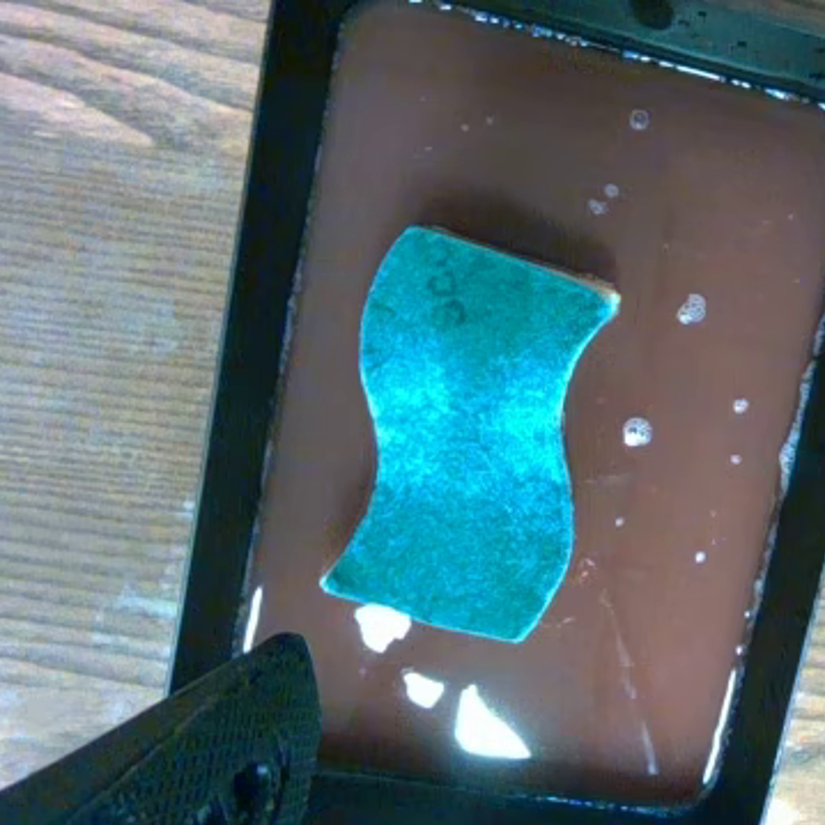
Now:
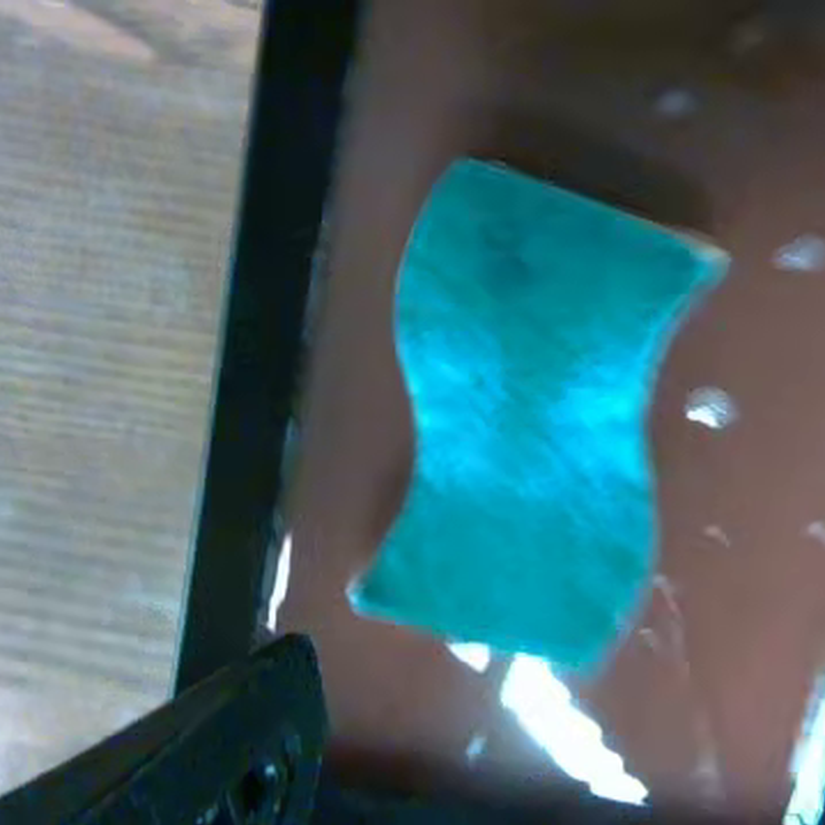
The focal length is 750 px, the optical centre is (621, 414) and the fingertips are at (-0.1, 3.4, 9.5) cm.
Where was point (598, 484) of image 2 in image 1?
[530, 487]
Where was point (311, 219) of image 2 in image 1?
[290, 273]
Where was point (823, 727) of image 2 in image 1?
[732, 691]
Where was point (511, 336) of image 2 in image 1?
[455, 366]
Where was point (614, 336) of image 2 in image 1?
[540, 364]
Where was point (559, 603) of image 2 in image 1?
[499, 586]
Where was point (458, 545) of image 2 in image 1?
[413, 540]
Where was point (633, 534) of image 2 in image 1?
[560, 527]
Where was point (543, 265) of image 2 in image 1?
[479, 308]
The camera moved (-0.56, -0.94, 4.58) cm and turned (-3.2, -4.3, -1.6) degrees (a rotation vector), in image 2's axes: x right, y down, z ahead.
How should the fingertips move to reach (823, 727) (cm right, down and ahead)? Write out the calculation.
Same point in image 1: (732, 691)
Lens distortion: small
Corrected for the turn = (732, 691) rotated by (3.2, 4.3, 1.6) degrees = (780, 651)
Disparity in y = 651 - 727 = -76 px
Pixels from centre = 651 - 414 = 237 px
Depth = (focal length · move down - pixels from centre · move ahead) / disparity = (750 · (-0.94) - 237 · 4.58) / (-76) = (-705 - 1085.46) / (-76) = -1790.46 / (-76) = 23.6 cm
Right of the camera = (x - centre x) · depth / focal length = (823 - 621) · 23.6 / 750 = 6.4 cm
Down from the camera = (y - centre y) · depth / focal length = (727 - 414) · 23.6 / 750 = 9.8 cm
Offset = (right, down, depth) - fingertips = (6.4, 9.8, 23.6) - (-0.1, 3.4, 9.5) = (6.5, 6.4, 14.1) cm
Between the fingers? no
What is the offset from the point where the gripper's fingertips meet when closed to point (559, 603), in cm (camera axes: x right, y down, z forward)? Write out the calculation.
Same point in image 1: (499, 586)
Lens distortion: small
Corrected for the turn = (499, 586) rotated by (3.2, 4.3, 1.6) degrees = (553, 538)
Disparity in y = 538 - 603 = -65 px
Pixels from centre = 538 - 414 = 124 px
Depth = (focal length · move down - pixels from centre · move ahead) / disparity = (750 · (-0.94) - 124 · 4.58) / (-65) = (-705 - 567.92) / (-65) = -1272.92 / (-65) = 19.6 cm
Right of the camera = (x - centre x) · depth / focal length = (559 - 621) · 19.6 / 750 = -1.6 cm
Down from the camera = (y - centre y) · depth / focal length = (603 - 414) · 19.6 / 750 = 4.9 cm
Offset = (right, down, depth) - fingertips = (-1.6, 4.9, 19.6) - (-0.1, 3.4, 9.5) = (-1.5, 1.5, 10.1) cm
Between the fingers? no
